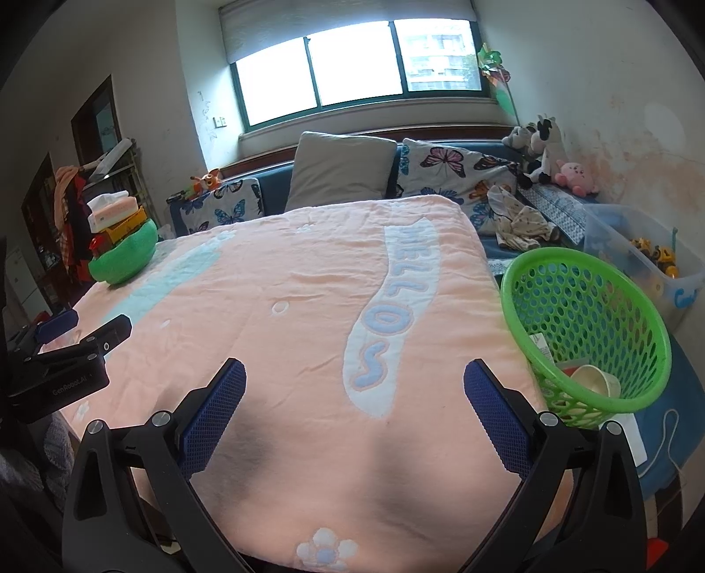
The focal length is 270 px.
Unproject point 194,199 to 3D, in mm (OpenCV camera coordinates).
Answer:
(-992, -525, 1411)

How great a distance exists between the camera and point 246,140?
188.6cm

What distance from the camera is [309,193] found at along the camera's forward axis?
1.26m

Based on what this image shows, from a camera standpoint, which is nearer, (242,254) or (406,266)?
(406,266)

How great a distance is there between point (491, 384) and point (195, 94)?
6.883 feet

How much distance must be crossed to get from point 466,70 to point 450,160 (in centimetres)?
125.7

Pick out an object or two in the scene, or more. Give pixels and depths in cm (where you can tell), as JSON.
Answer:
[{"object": "paper cup", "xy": [595, 381]}, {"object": "green mesh basket", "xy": [586, 326]}, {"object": "blanket", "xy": [309, 287], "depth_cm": 38.4}]

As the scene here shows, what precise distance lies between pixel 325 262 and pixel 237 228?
1.302 ft

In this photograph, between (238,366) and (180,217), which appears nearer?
(238,366)

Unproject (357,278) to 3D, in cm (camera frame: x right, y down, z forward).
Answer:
(0.4, -0.9, 38.3)

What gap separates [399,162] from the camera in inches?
48.30

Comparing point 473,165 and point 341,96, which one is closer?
point 473,165

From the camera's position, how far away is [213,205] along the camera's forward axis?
4.451ft

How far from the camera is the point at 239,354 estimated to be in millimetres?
292

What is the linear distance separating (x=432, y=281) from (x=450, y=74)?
213.7 cm

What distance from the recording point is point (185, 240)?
2.425 feet

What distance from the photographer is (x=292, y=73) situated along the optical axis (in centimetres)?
167.5

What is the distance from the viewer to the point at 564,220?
79.9 cm
